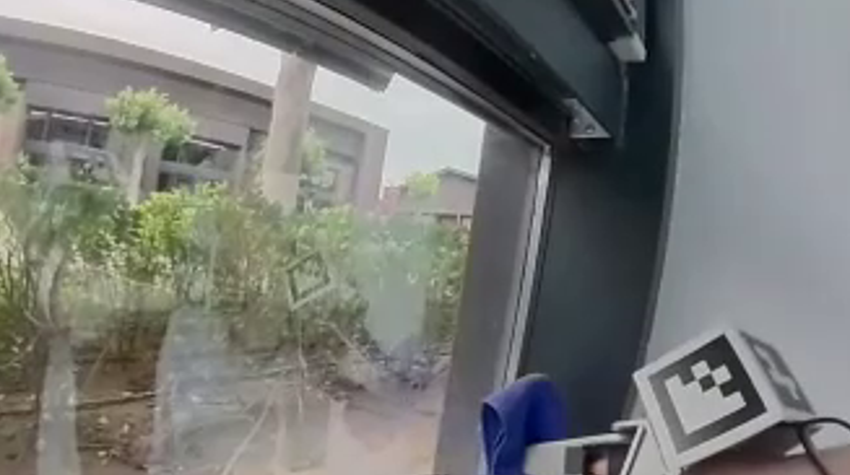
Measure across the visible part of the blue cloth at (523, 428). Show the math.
Real size ≈ 6.8 cm
Opposite edges: (523, 377), (523, 463)
Size in the image = 463 − 377 = 86 px
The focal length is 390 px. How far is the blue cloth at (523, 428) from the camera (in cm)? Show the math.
Depth = focal length × real size / size in the image = 390 × 6.8 / 86 = 30.8 cm
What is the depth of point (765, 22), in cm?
27.5
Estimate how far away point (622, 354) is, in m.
0.358
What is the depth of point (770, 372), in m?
0.169
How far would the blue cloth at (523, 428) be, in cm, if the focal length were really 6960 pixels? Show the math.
Depth = focal length × real size / size in the image = 6960 × 6.8 / 86 = 550.3 cm
